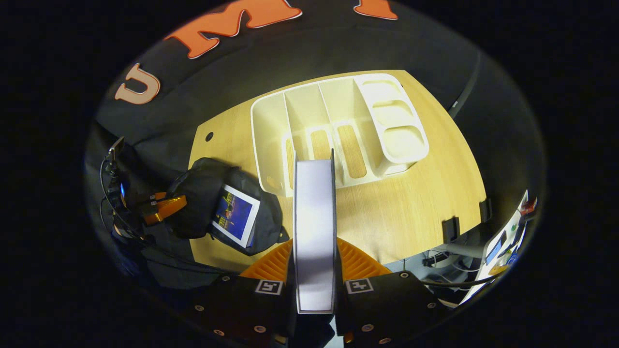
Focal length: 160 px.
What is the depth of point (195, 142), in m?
0.651
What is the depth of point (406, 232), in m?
0.324
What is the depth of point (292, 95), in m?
0.313
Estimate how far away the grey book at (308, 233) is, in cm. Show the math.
Physical size ≈ 3.3 cm
Edge pixels: (293, 235), (336, 232)
Apparent size = sqrt((336 - 293)^2 + (235 - 232)^2) = 43 px
Depth = focal length * physical size / apparent size = 160 * 3.3 / 43 = 12.3 cm
